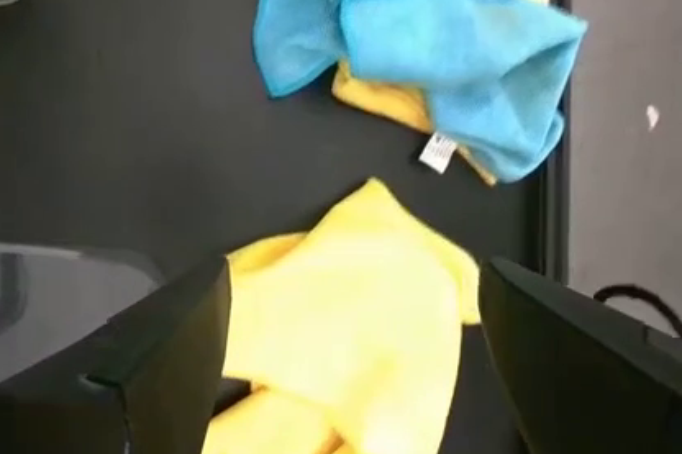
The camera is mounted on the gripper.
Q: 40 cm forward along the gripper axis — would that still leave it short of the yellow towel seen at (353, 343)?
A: no
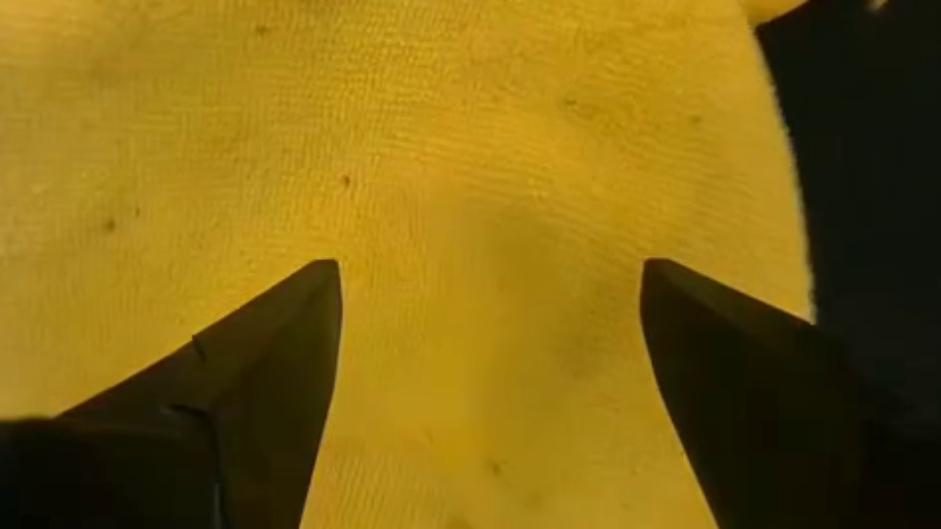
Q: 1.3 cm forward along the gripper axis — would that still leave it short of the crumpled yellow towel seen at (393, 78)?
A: yes
